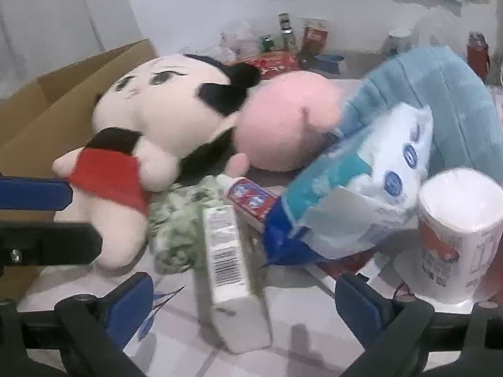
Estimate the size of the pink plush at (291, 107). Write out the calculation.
Actual size: about 8.8 cm
Edge pixels: (276, 172), (300, 70)
Size in pixels = sqrt((300 - 276)^2 + (172 - 70)^2) = 105 px
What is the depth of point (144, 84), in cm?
31.3
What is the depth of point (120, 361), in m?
0.074
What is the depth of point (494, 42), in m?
1.107
